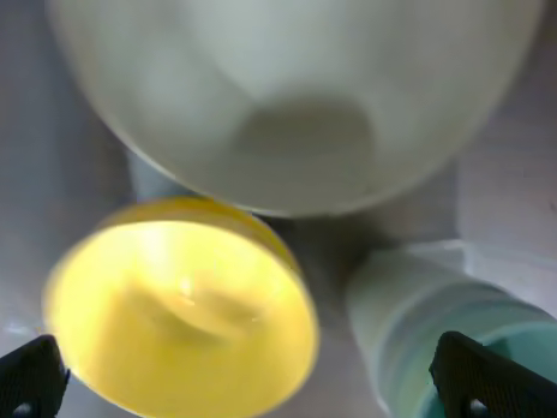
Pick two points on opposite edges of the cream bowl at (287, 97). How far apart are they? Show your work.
True size ~ 18.1 cm
Opposite edges: (94, 108), (493, 108)
Size in pixels = 493 - 94 = 399 px
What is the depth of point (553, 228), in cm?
26.3
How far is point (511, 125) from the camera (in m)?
0.248
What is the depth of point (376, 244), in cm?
26.0
